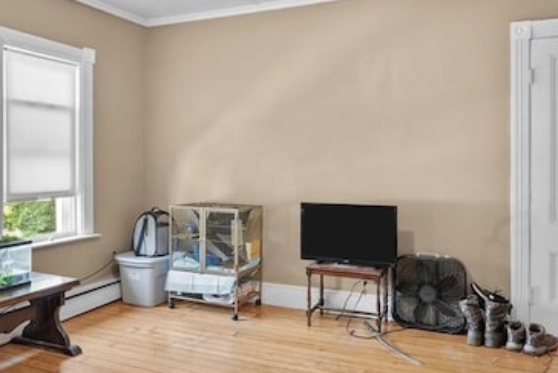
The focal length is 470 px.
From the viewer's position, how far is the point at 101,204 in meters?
4.32

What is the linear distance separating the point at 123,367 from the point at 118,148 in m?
2.23

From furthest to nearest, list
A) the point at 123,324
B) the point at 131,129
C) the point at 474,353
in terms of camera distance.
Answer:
the point at 131,129, the point at 123,324, the point at 474,353

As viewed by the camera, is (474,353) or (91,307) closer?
(474,353)

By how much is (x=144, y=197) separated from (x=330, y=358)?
262 cm

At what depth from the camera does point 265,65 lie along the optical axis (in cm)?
424

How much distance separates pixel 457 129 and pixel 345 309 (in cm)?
171

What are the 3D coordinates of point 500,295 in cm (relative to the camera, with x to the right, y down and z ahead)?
(164, 81, 353)

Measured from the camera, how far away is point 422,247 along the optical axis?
3.76 metres

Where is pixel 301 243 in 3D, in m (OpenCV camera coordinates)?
(0.18, 0.47, 3.95)

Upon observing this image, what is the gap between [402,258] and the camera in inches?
147

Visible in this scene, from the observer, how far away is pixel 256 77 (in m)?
4.28

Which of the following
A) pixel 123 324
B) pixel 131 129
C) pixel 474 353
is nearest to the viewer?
pixel 474 353

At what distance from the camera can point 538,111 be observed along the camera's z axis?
3412 mm

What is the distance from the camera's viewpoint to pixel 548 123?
339 centimetres

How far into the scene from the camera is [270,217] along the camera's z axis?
4.28 meters

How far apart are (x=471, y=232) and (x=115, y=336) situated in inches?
110

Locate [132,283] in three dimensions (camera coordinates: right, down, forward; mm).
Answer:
(-1336, 878, 4275)

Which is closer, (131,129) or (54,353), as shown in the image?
(54,353)

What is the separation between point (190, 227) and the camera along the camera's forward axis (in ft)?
13.7

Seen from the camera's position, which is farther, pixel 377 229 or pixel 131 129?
pixel 131 129

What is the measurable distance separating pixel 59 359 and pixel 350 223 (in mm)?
2279

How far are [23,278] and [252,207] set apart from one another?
1853 mm
